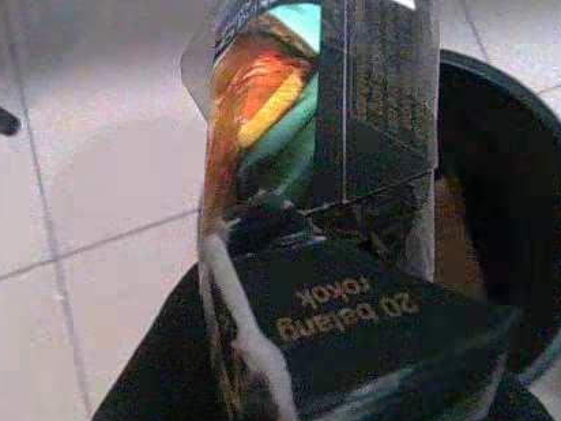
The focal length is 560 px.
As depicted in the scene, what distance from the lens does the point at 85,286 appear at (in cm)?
62.2

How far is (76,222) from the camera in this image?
0.64m

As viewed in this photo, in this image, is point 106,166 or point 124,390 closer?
point 124,390

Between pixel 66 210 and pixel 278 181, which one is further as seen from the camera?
pixel 66 210

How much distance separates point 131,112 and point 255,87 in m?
0.61

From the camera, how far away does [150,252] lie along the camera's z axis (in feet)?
2.03

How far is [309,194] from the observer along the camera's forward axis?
74 millimetres

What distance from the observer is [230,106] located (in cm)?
8.5

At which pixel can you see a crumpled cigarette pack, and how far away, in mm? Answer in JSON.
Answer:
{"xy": [323, 173], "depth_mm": 76}

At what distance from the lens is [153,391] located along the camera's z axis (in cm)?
6.2

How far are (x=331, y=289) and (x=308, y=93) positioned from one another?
0.03m

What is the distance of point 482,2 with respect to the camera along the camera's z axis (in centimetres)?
65.3

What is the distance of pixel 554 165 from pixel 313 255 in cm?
33.6

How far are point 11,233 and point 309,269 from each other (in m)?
0.67

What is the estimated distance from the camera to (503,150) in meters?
0.40

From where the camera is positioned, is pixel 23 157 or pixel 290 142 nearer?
pixel 290 142

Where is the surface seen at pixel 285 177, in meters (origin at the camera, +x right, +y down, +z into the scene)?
(0.001, -0.004, 0.075)

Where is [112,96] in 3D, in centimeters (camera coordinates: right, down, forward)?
(-20.4, -13.8, 67.2)
